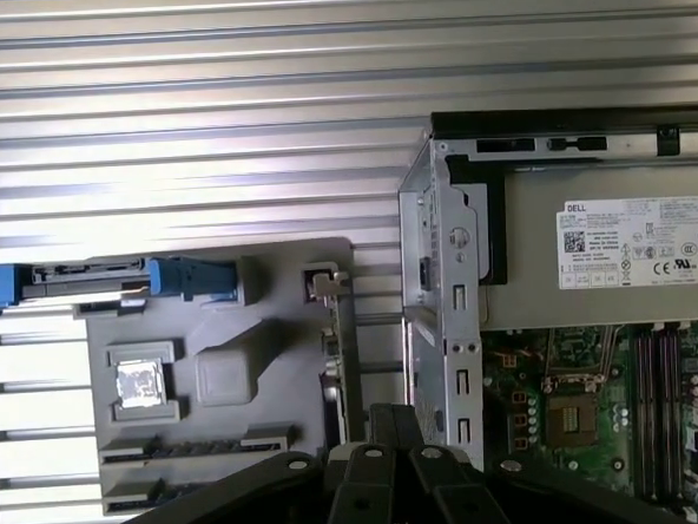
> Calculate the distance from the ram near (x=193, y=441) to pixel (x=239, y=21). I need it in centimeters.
34.2
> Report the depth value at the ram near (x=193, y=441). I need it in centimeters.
37.4
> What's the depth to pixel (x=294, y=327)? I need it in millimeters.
373
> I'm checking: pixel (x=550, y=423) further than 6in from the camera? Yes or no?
Yes.
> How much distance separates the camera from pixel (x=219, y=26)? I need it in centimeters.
38.2
